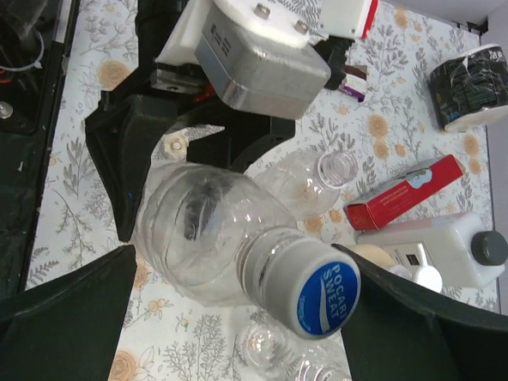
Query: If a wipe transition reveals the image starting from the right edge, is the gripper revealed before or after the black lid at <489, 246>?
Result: after
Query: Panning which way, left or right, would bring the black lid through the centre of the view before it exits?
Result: right
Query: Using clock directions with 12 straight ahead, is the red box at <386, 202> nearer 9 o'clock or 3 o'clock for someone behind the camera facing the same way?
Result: 3 o'clock
